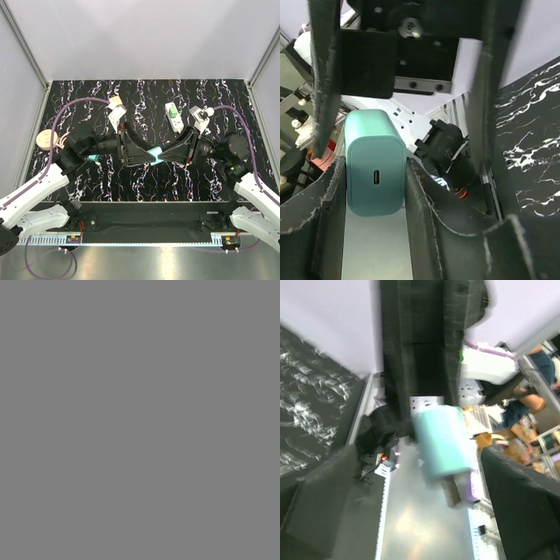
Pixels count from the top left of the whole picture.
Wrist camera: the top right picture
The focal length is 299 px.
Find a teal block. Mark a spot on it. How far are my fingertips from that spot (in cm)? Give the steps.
Where the fingertips would meet: at (376, 162), depth ≈ 14.9 cm
Teal block: at (375, 166), depth ≈ 13.6 cm
Ahead = object depth - fingertip depth = 13.6 - 14.9 = -1.3 cm
Right of the fingertips ≈ 0.0 cm
Down from the fingertips ≈ 0.0 cm
Total distance = √(ahead² + right² + down²) = √((-1.3)² + 0.0² + 0.0²) = 1.3 cm
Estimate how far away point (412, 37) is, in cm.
21.0
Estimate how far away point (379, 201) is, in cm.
14.0
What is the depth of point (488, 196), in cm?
53.2
